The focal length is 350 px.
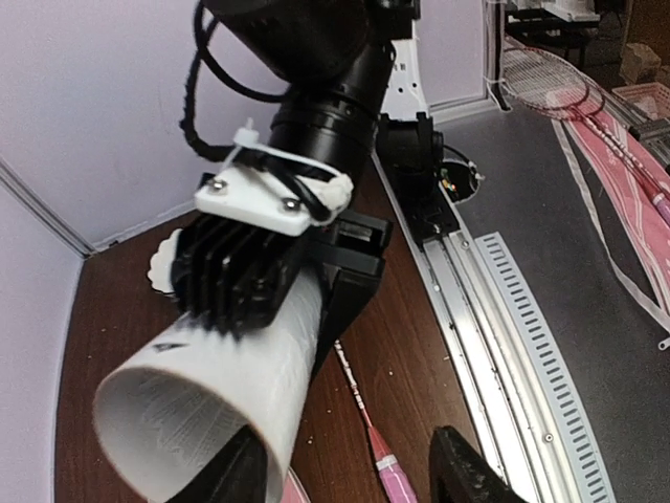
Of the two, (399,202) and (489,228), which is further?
(399,202)

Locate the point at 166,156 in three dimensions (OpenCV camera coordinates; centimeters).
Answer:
(-35.5, -21.1, 62.5)

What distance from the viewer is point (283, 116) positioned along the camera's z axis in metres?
0.17

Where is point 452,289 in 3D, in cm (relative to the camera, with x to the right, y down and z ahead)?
(14.0, 3.6, 44.1)

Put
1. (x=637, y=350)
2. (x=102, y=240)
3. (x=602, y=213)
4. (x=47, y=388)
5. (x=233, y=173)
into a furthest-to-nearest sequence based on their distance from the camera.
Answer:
(x=102, y=240) → (x=47, y=388) → (x=602, y=213) → (x=637, y=350) → (x=233, y=173)

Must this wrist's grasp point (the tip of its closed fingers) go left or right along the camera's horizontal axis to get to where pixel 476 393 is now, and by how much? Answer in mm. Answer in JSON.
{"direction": "right", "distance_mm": 150}

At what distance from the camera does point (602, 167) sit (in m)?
0.47

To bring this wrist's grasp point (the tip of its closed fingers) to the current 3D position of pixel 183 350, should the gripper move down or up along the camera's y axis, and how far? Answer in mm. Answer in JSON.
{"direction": "up", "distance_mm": 29}

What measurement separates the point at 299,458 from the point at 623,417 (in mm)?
385

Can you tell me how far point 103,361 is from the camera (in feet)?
1.70

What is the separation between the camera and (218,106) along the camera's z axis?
57.0 centimetres

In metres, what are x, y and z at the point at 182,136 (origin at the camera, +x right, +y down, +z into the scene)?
(-0.310, -0.240, 0.601)

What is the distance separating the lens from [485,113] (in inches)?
24.21

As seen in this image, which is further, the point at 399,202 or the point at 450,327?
the point at 399,202

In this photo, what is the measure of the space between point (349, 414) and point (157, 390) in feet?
1.07

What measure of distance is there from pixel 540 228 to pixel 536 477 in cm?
33.0

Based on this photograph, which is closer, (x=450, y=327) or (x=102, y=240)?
(x=450, y=327)

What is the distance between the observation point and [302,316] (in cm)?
14.2

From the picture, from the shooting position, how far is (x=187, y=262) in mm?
97

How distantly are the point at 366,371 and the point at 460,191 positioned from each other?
30.7cm

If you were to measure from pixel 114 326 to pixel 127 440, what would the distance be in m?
0.58

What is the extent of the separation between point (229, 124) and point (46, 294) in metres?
0.55

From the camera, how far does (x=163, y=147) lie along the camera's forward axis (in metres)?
0.61

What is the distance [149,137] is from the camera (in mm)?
582

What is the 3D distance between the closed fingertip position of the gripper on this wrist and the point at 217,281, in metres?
0.06

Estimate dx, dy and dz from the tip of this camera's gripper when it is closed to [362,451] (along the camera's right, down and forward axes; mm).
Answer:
(20, 160, 266)

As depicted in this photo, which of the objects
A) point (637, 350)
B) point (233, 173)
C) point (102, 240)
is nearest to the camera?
point (233, 173)
